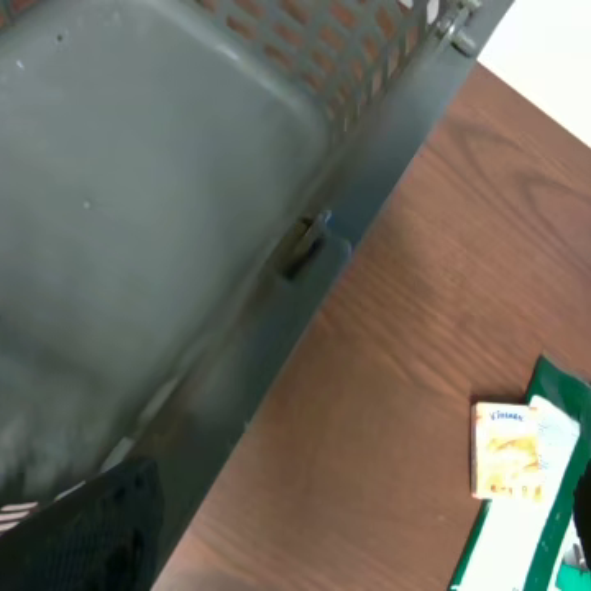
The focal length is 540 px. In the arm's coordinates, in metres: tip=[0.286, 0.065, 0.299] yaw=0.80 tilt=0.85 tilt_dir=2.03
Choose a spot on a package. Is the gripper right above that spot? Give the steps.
Package: at (522, 552)
Going straight down, the gripper lands at: (202, 477)
Offset right in the picture ≈ 0.253 m
Offset up in the picture ≈ -0.054 m
Picture right, in the arm's axes = (cos(yaw), sin(yaw)) = (cos(0.80), sin(0.80)) = (0.697, 0.717)
Picture up, in the arm's axes = (-sin(yaw), cos(yaw)) = (-0.717, 0.697)
Move = offset right * picture right + offset up * picture up = 0.253 * (0.697, 0.717) + (-0.054) * (-0.717, 0.697) = (0.215, 0.144) m
Goal = tip + move = (0.286, 0.065) + (0.215, 0.144) = (0.501, 0.209) m
Distance to move = sqrt(0.215^2 + 0.144^2) = 0.259 m
Lined up (within 0.02 m)? 0.259 >= 0.02, so no
